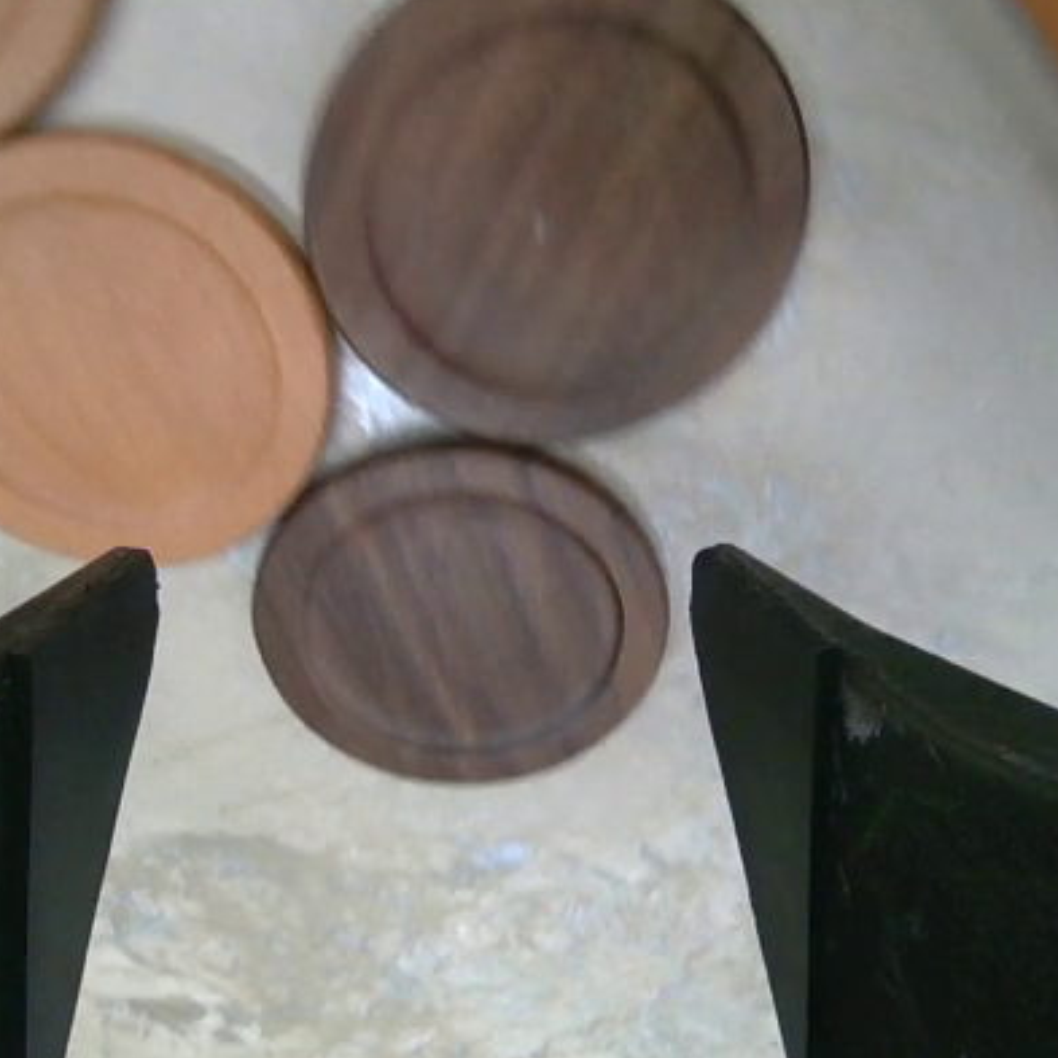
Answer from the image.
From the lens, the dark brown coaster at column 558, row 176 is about 19 cm away.
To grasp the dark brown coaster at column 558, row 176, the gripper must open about 9 cm.
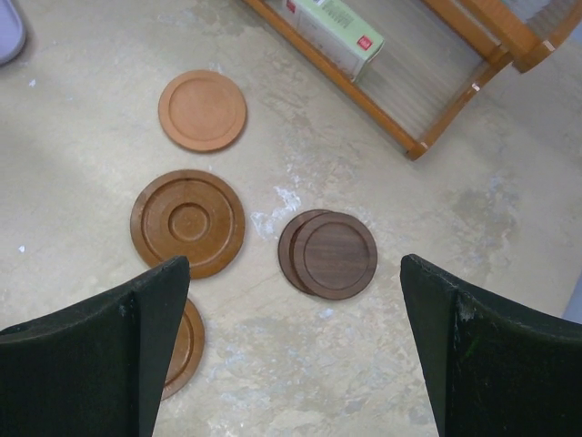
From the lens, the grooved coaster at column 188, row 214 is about 36 cm away.
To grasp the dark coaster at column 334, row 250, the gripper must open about 9 cm.
